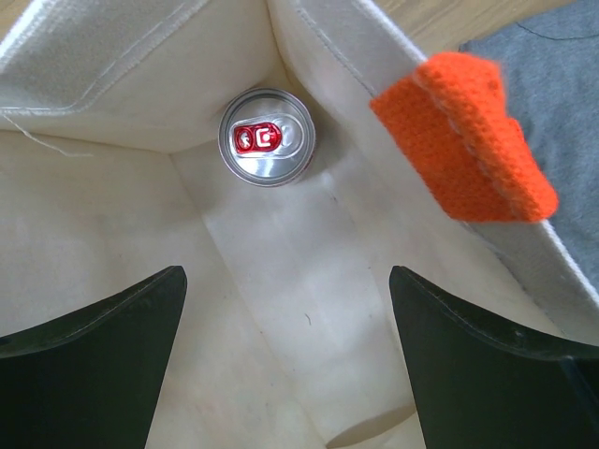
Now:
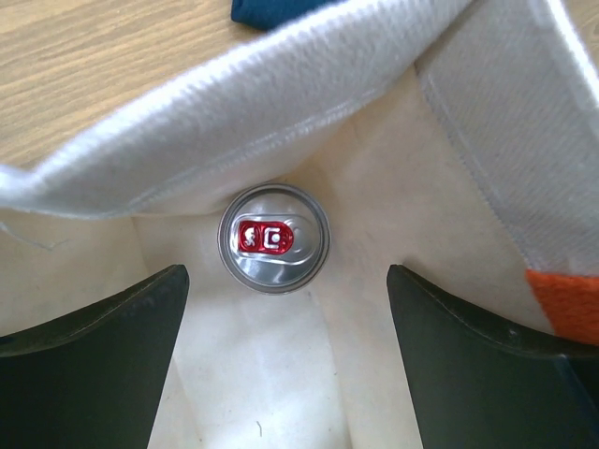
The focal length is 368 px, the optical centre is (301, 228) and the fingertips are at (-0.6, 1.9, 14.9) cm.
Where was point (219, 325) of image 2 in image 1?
[253, 228]
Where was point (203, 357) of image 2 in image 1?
[249, 264]
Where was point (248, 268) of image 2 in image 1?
[250, 167]
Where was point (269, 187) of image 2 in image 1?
[252, 94]
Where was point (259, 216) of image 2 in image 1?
[248, 121]
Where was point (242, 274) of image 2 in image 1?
[247, 174]
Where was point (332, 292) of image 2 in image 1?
[351, 190]
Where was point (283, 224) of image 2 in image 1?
[270, 124]
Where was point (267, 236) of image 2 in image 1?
[258, 136]
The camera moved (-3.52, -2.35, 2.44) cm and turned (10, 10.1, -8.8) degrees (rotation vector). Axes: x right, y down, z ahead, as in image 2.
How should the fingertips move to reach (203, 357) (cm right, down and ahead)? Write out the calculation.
In image 1: (249, 264)
Lens distortion: small
Without the rotation = (249, 264) rotated by (-10, -10.1, 8.8) degrees = (167, 319)
Parallax in y = 319 - 357 = -38 px
Pixels from centre = 319 - 228 = 91 px
Depth = (focal length * move down - pixels from centre * move ahead) / parallax = (368 * (-2.35) - 91 * 2.44) / (-38) = (-864.8 - 222.04) / (-38) = -1086.84 / (-38) = 28.6 cm
Right of the camera = (x - centre x) * depth / focal length = (203 - 301) * 28.6 / 368 = -7.6 cm
Down from the camera = (y - centre y) * depth / focal length = (357 - 228) * 28.6 / 368 = 10.0 cm
Offset = (right, down, depth) - fingertips = (-7.6, 10.0, 28.6) - (-0.6, 1.9, 14.9) = (-7.0, 8.1, 13.7) cm
Would the fingertips close on that exact spot? no
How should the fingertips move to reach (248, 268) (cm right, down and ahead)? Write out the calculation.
In image 1: (250, 167)
Lens distortion: small
Without the rotation = (250, 167) rotated by (-10, -10.1, 8.8) degrees = (188, 218)
Parallax in x = 188 - 248 = -60 px
Pixels from centre = 188 - 301 = -113 px
Depth = (focal length * move right - pixels from centre * move ahead) / parallax = (368 * (-3.52) - (-113) * 2.44) / (-60) = (-1295.36 - (-275.72)) / (-60) = -1019.64 / (-60) = 17.0 cm
Right of the camera = (x - centre x) * depth / focal length = (248 - 301) * 17.0 / 368 = -2.4 cm
Down from the camera = (y - centre y) * depth / focal length = (268 - 228) * 17.0 / 368 = 1.8 cm
Offset = (right, down, depth) - fingertips = (-2.4, 1.8, 17.0) - (-0.6, 1.9, 14.9) = (-1.8, -0.1, 2.1) cm
Would the fingertips close on that exact spot? maybe
